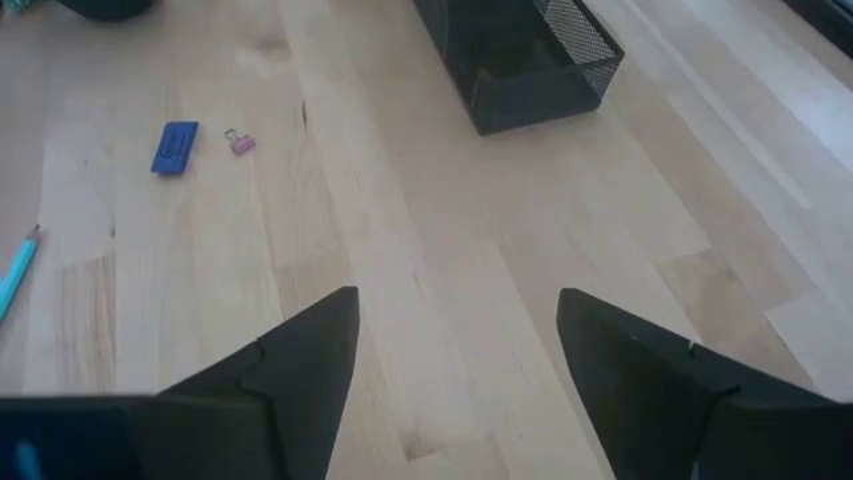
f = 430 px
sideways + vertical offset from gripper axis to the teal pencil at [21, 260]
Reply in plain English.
The gripper should go 260 mm to the left and 50 mm down.
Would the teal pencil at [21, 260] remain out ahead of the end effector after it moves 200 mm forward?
no
